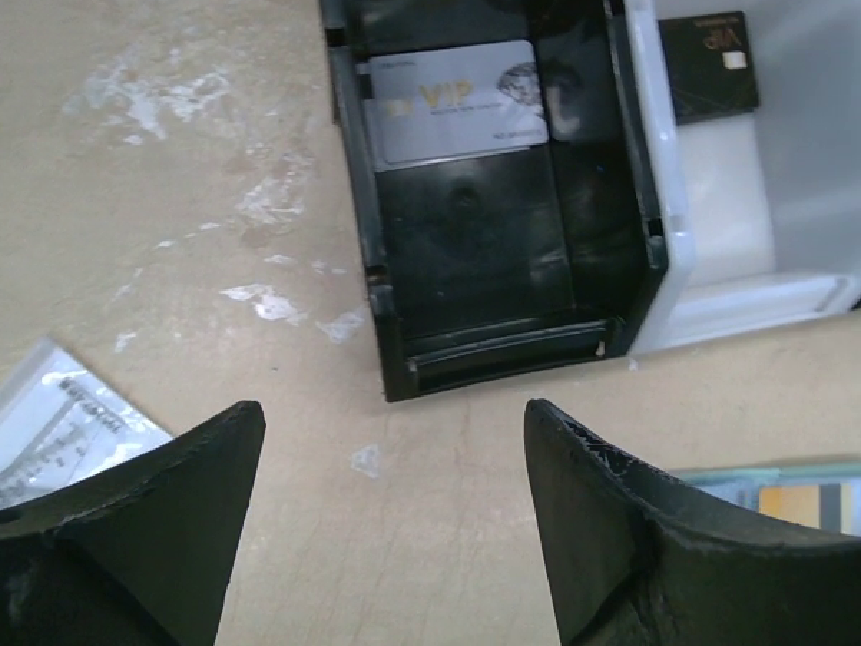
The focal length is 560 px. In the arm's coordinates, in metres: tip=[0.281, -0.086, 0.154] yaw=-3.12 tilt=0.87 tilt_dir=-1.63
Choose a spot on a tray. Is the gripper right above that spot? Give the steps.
Tray: at (502, 368)
Spot straight below the gripper: (379, 383)
Gap right in the image ≈ 0.056 m
Gap up in the image ≈ 0.006 m
Image right, in the arm's axes = (cos(yaw), sin(yaw)) = (cos(-3.12), sin(-3.12)) = (-1.000, -0.022)
Image up, in the arm's axes = (-sin(yaw), cos(yaw)) = (0.022, -1.000)
Move = gap right · image right + gap up · image up = 0.056 · (-1.000, -0.022) + 0.006 · (0.022, -1.000) = (-0.056, -0.007) m
New position = tip + move = (0.281, -0.086) + (-0.056, -0.007) = (0.225, -0.093) m
Distance to move = √((-0.056)² + (-0.007)²) = 0.056 m
Lined up (within 0.02 m)? 0.056 ≥ 0.02, so no
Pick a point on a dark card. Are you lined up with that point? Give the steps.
Dark card: at (709, 68)
Spot straight below the gripper: (379, 383)
Gap right in the image ≈ 0.177 m
Gap up in the image ≈ 0.164 m
Image right, in the arm's axes = (cos(yaw), sin(yaw)) = (cos(-3.12), sin(-3.12)) = (-1.000, -0.022)
Image up, in the arm's axes = (-sin(yaw), cos(yaw)) = (0.022, -1.000)
Move = gap right · image right + gap up · image up = 0.177 · (-1.000, -0.022) + 0.164 · (0.022, -1.000) = (-0.173, -0.168) m
New position = tip + move = (0.281, -0.086) + (-0.173, -0.168) = (0.108, -0.254) m
Distance to move = √((-0.173)² + (-0.168)²) = 0.241 m
Lined up (within 0.02 m)? 0.241 ≥ 0.02, so no
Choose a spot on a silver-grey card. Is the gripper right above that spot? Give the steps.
Silver-grey card: at (451, 102)
Spot straight below the gripper: (379, 383)
Gap right in the image ≈ 0.037 m
Gap up in the image ≈ 0.138 m
Image right, in the arm's axes = (cos(yaw), sin(yaw)) = (cos(-3.12), sin(-3.12)) = (-1.000, -0.022)
Image up, in the arm's axes = (-sin(yaw), cos(yaw)) = (0.022, -1.000)
Move = gap right · image right + gap up · image up = 0.037 · (-1.000, -0.022) + 0.138 · (0.022, -1.000) = (-0.034, -0.139) m
New position = tip + move = (0.281, -0.086) + (-0.034, -0.139) = (0.247, -0.225) m
Distance to move = √((-0.034)² + (-0.139)²) = 0.143 m
Lined up (within 0.02 m)? 0.143 ≥ 0.02, so no
